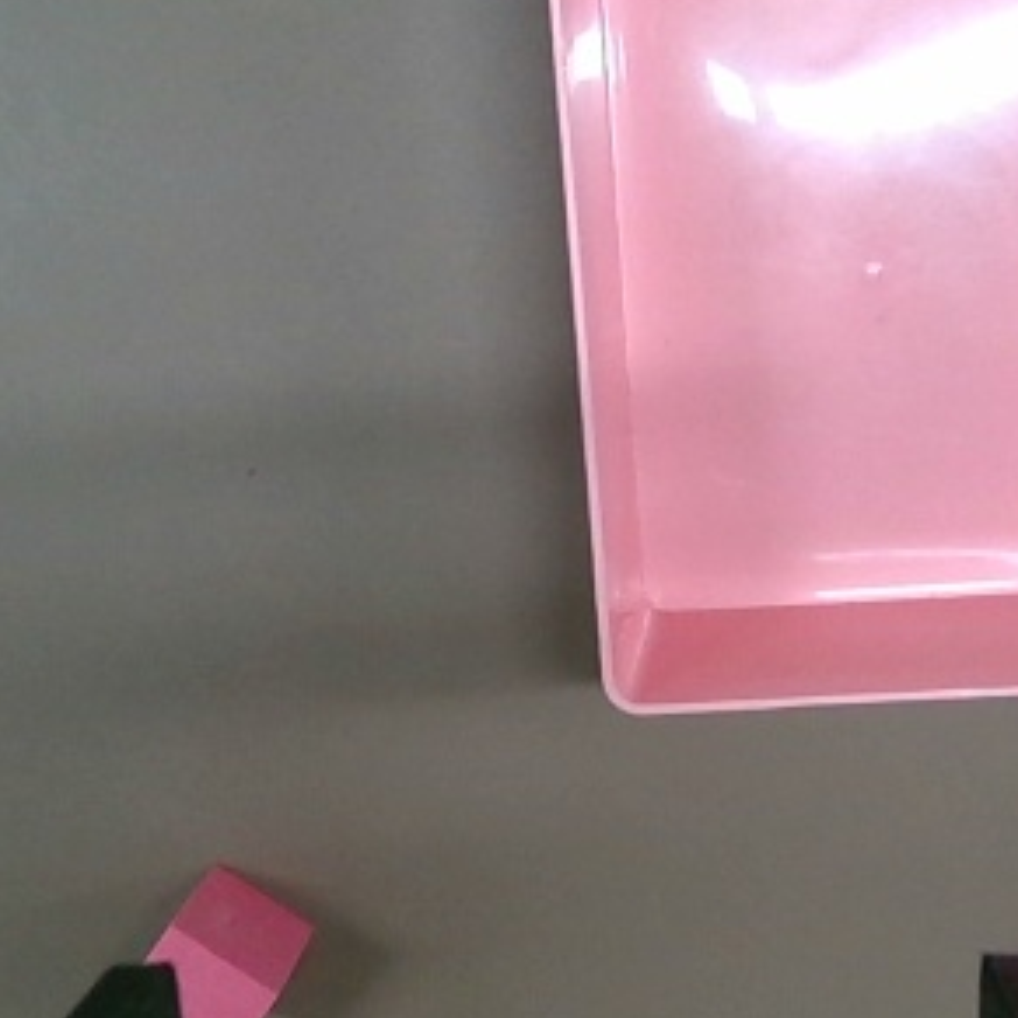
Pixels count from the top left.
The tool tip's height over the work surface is 45.8 centimeters.
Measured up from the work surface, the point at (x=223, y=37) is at 0.0 centimeters.
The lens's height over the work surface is 60.3 centimeters.
